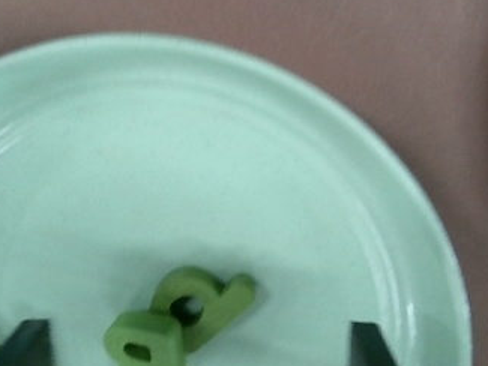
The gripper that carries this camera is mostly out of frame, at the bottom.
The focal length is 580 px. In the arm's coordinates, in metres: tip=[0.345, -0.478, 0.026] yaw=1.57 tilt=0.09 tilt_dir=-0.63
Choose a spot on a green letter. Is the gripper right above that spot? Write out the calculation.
Green letter: pixel (143, 341)
Spot straight below the gripper: (208, 319)
Error right in the image ~ -0.020 m
Error up in the image ~ -0.004 m
Image right, in the arm's axes = (cos(yaw), sin(yaw)) = (cos(1.57), sin(1.57)) = (0.001, 1.000)
Image up, in the arm's axes = (-sin(yaw), cos(yaw)) = (-1.000, 0.001)
Move = error right * image right + error up * image up = -0.020 * (0.001, 1.000) + (-0.004) * (-1.000, 0.001) = (0.004, -0.020) m
Target = tip + move = (0.345, -0.478) + (0.004, -0.020) = (0.349, -0.498) m
Length of the move = sqrt(0.004**2 + (-0.020)**2) = 0.02040 m
Lined up (within 0.02 m)? 0.02040 >= 0.02, so no
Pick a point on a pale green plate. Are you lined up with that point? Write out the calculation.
Pale green plate: pixel (86, 165)
Spot straight below the gripper: (208, 319)
Error right in the image ~ -0.039 m
Error up in the image ~ 0.051 m
Image right, in the arm's axes = (cos(yaw), sin(yaw)) = (cos(1.57), sin(1.57)) = (0.001, 1.000)
Image up, in the arm's axes = (-sin(yaw), cos(yaw)) = (-1.000, 0.001)
Move = error right * image right + error up * image up = -0.039 * (0.001, 1.000) + 0.051 * (-1.000, 0.001) = (-0.051, -0.039) m
Target = tip + move = (0.345, -0.478) + (-0.051, -0.039) = (0.294, -0.517) m
Length of the move = sqrt((-0.051)**2 + (-0.039)**2) = 0.064 m
Lined up (within 0.02 m)? 0.064 >= 0.02, so no
